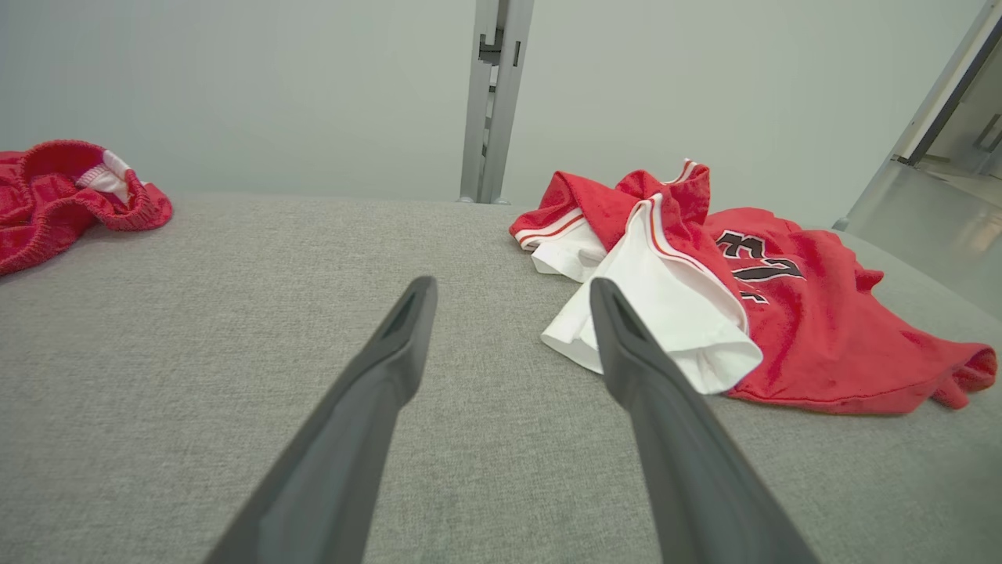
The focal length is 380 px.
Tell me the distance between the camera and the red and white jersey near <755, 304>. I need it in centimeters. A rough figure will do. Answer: 28
